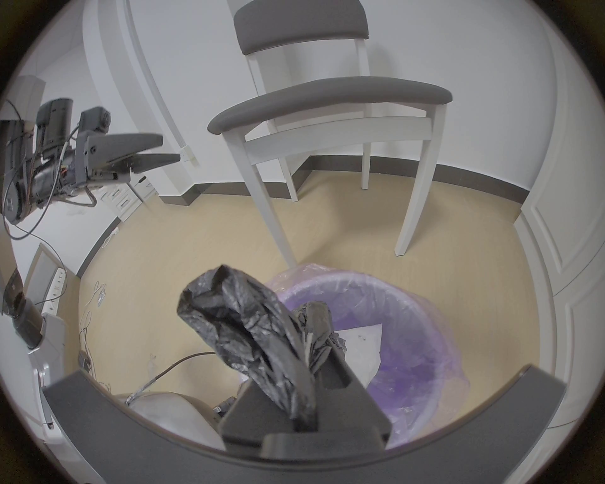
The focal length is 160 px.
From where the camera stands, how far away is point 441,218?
506 millimetres

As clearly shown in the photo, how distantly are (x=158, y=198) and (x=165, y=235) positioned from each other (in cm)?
97.7

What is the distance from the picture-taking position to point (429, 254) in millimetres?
435

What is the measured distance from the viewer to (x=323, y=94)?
15.3cm

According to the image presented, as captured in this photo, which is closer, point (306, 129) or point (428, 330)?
point (428, 330)

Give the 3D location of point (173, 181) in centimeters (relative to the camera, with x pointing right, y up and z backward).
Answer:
(-86.8, 41.0, -87.9)

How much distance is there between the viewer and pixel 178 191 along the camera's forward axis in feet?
3.061

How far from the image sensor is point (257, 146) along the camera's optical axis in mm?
225

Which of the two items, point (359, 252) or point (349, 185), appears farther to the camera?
point (349, 185)

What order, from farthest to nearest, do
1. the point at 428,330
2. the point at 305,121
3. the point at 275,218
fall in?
the point at 305,121 → the point at 275,218 → the point at 428,330

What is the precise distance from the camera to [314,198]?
0.730m

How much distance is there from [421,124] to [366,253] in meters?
0.379

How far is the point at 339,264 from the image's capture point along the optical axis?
1.620 feet

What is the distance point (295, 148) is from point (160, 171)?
1.181m

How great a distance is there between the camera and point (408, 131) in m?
0.200

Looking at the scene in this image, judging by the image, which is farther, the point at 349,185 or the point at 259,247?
the point at 349,185

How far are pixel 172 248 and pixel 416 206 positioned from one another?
1.060m

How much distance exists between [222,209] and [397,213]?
0.866m

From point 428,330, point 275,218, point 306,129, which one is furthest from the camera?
point 275,218

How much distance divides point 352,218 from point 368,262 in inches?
7.80

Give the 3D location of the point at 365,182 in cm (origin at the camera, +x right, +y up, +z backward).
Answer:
(28.2, 26.5, -67.2)

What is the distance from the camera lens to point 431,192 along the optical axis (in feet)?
1.982

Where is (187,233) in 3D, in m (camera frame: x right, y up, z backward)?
(-0.645, 0.055, -0.802)
